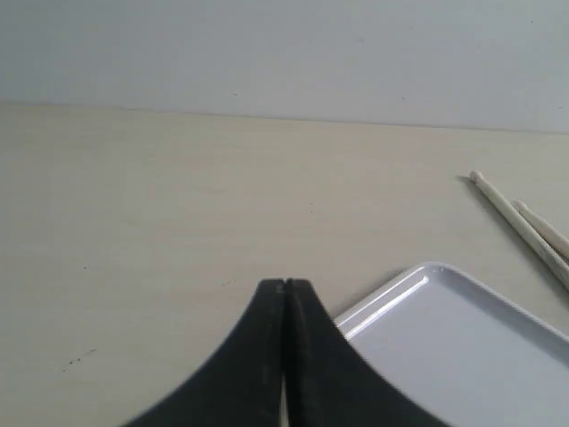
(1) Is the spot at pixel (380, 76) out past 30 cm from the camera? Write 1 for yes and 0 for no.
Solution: 1
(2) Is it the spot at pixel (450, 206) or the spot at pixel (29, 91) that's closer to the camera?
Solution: Going with the spot at pixel (450, 206).
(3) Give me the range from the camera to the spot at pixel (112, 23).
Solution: I'd say 58.3 cm.
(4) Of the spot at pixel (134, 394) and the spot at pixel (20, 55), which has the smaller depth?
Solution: The spot at pixel (134, 394) sits closer.
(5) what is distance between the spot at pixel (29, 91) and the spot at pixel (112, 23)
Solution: I get 17.0 cm.
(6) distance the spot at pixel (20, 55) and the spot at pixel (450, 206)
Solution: Approximately 59.8 cm.
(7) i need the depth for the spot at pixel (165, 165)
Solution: Somewhere near 53.5 cm.
